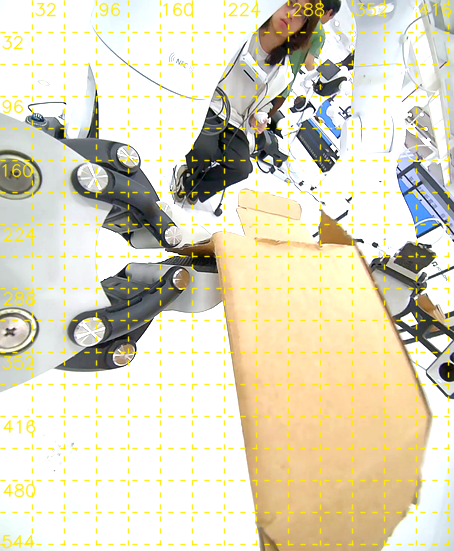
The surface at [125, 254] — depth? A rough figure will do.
Roughly 0.29 metres.
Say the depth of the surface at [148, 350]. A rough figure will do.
Its depth is about 0.25 metres.
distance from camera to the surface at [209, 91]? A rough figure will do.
About 0.34 metres from the camera.
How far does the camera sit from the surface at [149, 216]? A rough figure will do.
Roughly 0.07 metres from the viewpoint.
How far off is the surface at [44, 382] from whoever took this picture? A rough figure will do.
Its depth is about 0.18 metres.
